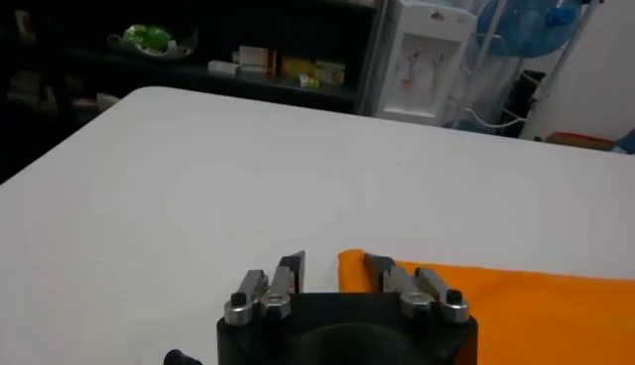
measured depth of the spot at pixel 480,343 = 18.6 cm
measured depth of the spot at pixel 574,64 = 168.5 cm
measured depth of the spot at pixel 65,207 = 22.7 cm
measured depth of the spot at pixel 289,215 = 25.2 cm
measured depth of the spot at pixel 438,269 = 22.8 cm
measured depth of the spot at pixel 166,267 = 20.0 cm
